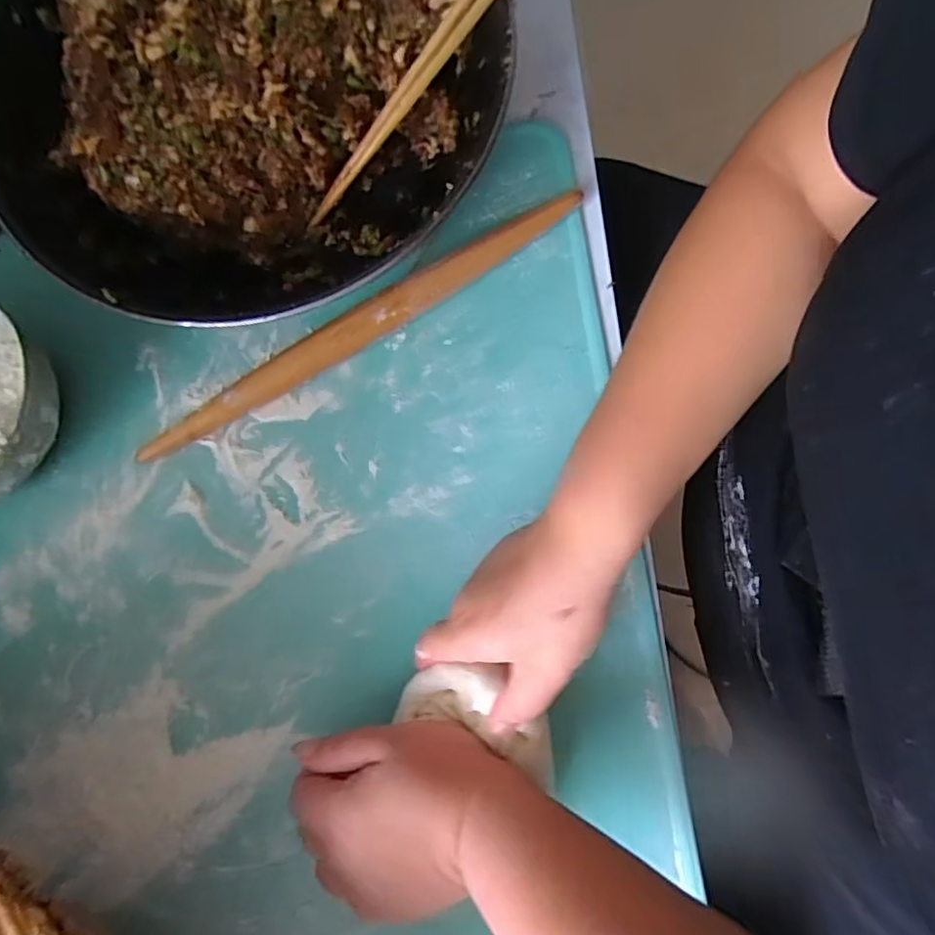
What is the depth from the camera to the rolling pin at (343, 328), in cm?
39.1
